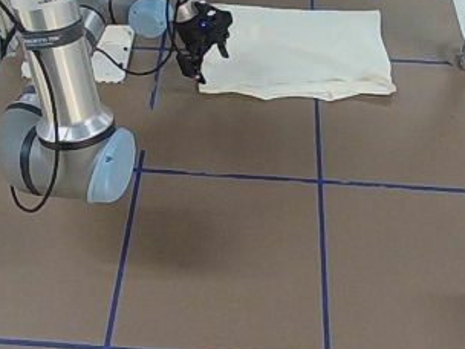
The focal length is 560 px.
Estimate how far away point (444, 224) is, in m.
1.176
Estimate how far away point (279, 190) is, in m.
1.220
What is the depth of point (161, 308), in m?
1.064
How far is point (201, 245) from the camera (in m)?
1.144
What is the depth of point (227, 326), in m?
1.044
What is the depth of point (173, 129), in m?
1.318
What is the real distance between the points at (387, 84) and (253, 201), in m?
0.481
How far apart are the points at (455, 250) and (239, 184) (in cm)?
45.9
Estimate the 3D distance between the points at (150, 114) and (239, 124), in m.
0.214
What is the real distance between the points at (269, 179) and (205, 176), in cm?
14.1
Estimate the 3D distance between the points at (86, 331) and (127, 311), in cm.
8.2
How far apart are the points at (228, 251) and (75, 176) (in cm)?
40.1
